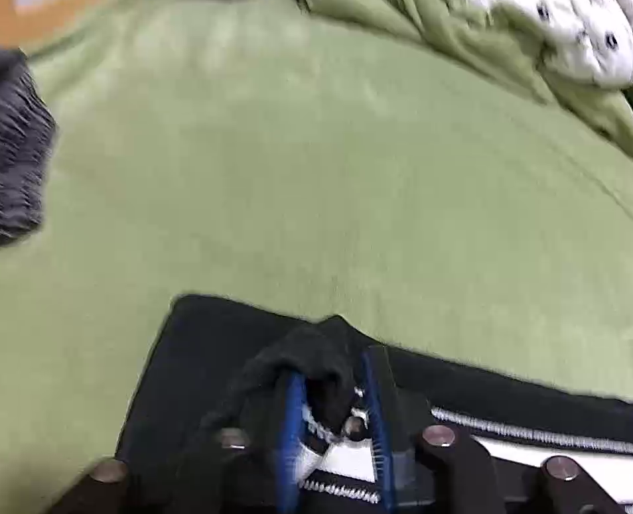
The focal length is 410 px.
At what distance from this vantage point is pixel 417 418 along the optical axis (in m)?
0.084

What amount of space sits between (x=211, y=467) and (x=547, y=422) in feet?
0.579

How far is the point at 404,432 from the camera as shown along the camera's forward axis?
0.258ft

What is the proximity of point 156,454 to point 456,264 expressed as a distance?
0.209 m

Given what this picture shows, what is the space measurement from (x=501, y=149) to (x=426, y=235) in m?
0.199

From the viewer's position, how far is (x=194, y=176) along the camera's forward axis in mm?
259

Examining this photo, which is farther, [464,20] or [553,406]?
[464,20]

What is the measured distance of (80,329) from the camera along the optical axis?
0.170m

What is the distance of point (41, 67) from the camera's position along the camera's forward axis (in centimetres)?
29.8

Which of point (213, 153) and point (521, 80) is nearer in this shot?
point (213, 153)

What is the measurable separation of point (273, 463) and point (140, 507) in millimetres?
28

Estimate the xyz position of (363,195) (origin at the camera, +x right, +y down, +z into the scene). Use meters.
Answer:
(0.033, -0.043, 0.284)

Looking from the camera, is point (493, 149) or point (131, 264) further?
point (493, 149)

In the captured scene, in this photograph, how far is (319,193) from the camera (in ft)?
0.900

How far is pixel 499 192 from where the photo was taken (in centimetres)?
33.5

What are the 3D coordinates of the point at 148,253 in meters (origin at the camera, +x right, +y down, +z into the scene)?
(-0.091, -0.002, 0.211)

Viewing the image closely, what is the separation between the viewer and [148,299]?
0.192 meters

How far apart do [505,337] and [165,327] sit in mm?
191

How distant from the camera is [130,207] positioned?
0.749ft

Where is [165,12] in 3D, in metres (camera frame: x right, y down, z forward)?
(-0.207, -0.329, 0.455)

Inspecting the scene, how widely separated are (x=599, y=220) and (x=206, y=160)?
386 millimetres

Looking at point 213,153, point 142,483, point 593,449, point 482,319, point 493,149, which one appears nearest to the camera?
point 142,483

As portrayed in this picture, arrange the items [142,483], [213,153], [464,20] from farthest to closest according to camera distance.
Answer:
1. [464,20]
2. [213,153]
3. [142,483]
